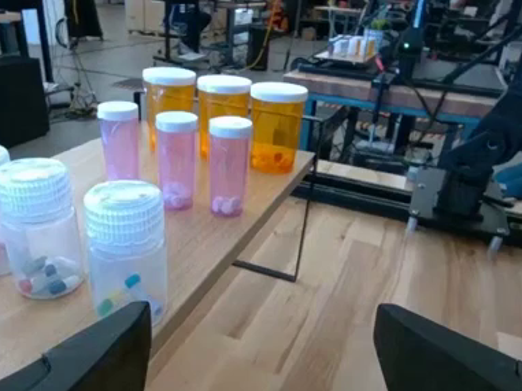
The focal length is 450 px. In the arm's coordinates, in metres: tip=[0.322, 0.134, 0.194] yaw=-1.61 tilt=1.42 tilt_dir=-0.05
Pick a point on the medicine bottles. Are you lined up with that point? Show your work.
Medicine bottles: at (126, 244)
Where the gripper would land if lowered vertically: below the image
Gap right in the image ≈ -0.052 m
Gap up in the image ≈ 0.074 m
Image right, in the arm's axes = (cos(yaw), sin(yaw)) = (cos(-1.61), sin(-1.61)) = (-0.039, -0.999)
Image up, in the arm's axes = (-sin(yaw), cos(yaw)) = (0.999, -0.039)
Move = gap right × image right + gap up × image up = -0.052 × (-0.039, -0.999) + 0.074 × (0.999, -0.039) = (0.076, 0.049) m
Goal = tip + move = (0.322, 0.134) + (0.076, 0.049) = (0.398, 0.183) m
Length of the move = √(0.076² + 0.049²) = 0.090 m
Lined up (within 0.02 m)? 0.090 ≥ 0.02, so no
